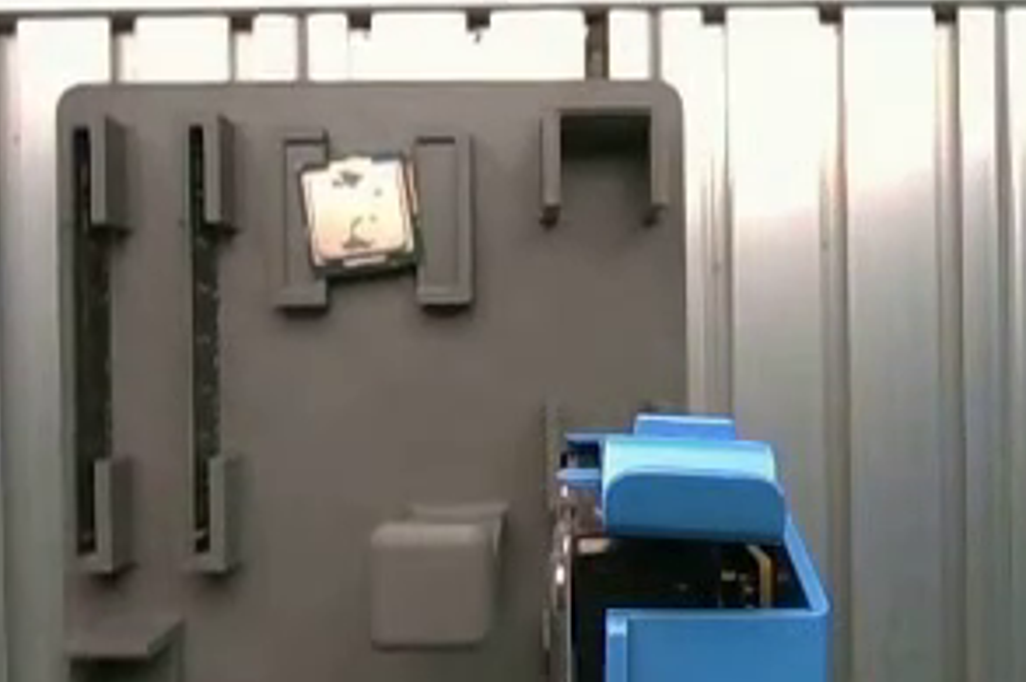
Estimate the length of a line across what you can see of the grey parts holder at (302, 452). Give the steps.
Real span ≈ 18.3 cm
Opposite edges: (64, 412), (632, 412)
Apparent span = 632 − 64 = 568 px
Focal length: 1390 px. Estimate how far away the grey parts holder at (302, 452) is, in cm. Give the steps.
Depth = focal length × real span / apparent span = 1390 × 18.3 / 568 = 44.8 cm
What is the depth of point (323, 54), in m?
0.467
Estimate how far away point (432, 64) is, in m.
0.469
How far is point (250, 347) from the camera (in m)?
0.459
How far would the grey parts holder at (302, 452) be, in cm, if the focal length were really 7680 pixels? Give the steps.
Depth = focal length × real span / apparent span = 7680 × 18.3 / 568 = 247.4 cm
